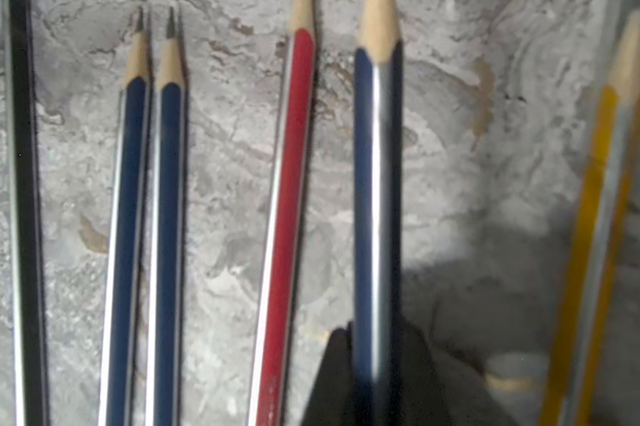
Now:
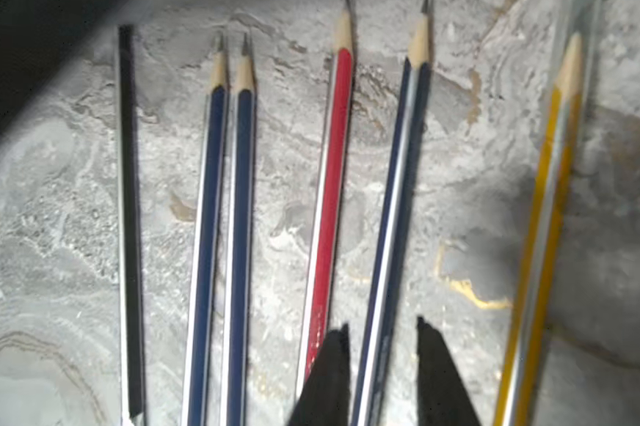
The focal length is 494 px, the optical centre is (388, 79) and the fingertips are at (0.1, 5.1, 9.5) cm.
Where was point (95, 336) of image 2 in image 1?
out of view
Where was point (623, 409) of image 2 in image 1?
out of view
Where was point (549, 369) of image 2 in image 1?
out of view
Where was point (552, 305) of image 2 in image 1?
[598, 393]
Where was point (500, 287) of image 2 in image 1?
[521, 361]
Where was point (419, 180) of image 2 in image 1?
[406, 210]
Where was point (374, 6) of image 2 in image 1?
out of view
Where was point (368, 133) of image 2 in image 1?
[335, 143]
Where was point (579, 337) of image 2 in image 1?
out of view
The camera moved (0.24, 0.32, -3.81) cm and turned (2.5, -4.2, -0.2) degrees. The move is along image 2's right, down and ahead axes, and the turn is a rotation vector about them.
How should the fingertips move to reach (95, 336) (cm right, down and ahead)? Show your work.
In image 1: out of view, so can't triangulate
Estimated depth ≈ 20.3 cm
Right of the camera ≈ -12.1 cm
Down from the camera ≈ 9.9 cm
Offset = (right, down, depth) − fingertips = (-12.1, 9.9, 20.3) − (0.1, 5.1, 9.5) = (-12.2, 4.8, 10.8) cm
If I closed now, would that point be between the fingertips? no
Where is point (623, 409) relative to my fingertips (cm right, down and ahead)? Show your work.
In image 1: out of view, so can't triangulate
Estimated depth ≈ 10.7 cm
Right of the camera ≈ 5.1 cm
Down from the camera ≈ 6.7 cm
Offset = (right, down, depth) − fingertips = (5.1, 6.7, 10.7) − (0.1, 5.1, 9.5) = (5.0, 1.6, 1.2) cm
If I closed now, would that point be between the fingertips? no
